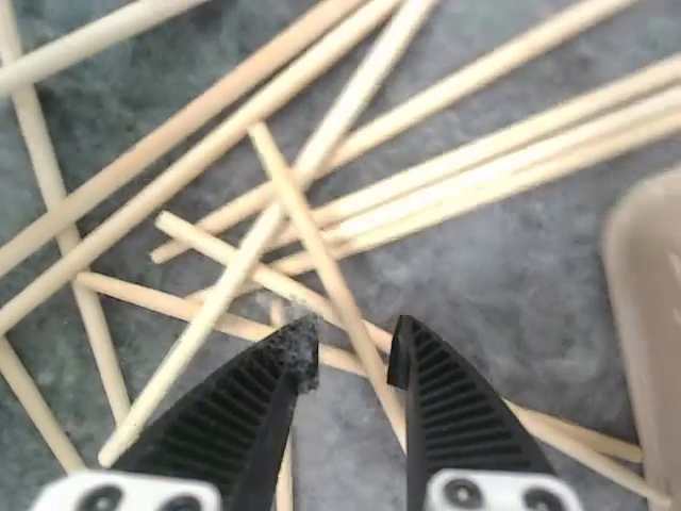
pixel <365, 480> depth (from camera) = 0.19 m
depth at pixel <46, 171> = 0.14 m
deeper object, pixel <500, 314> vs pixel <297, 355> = pixel <500, 314>
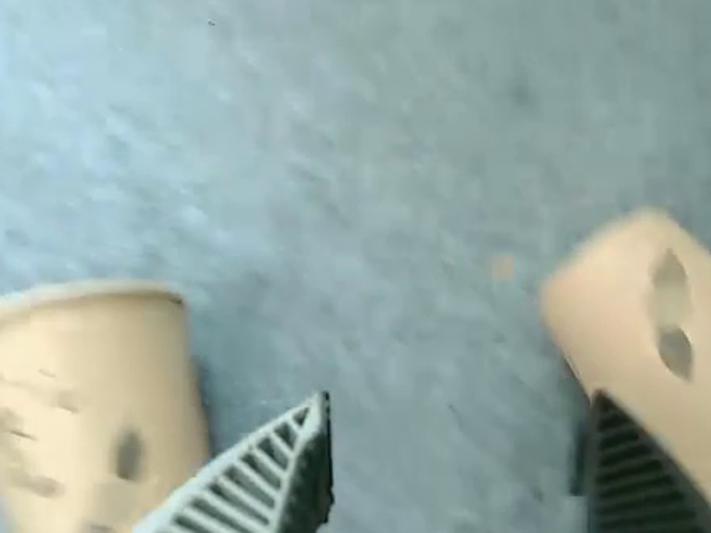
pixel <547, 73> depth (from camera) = 0.27 m
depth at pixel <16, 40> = 0.28 m
